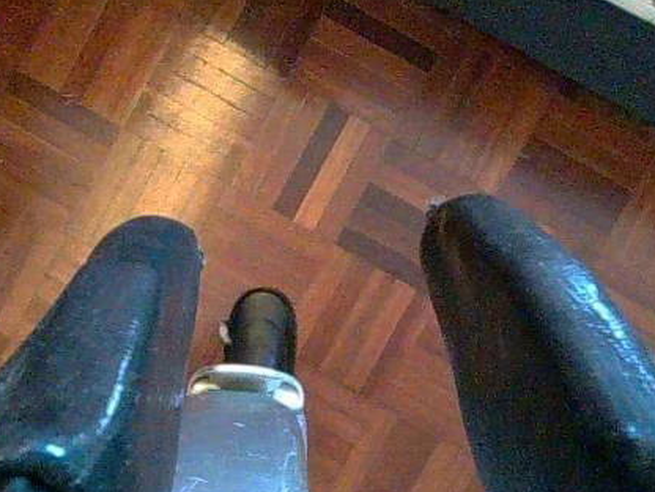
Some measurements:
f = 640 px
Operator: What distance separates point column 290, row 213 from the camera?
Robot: 66.9 cm.
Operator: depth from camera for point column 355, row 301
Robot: 67.2 cm.
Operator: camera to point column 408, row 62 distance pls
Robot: 66.8 cm.
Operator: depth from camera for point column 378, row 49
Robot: 66.7 cm.
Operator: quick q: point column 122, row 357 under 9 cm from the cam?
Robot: Yes.
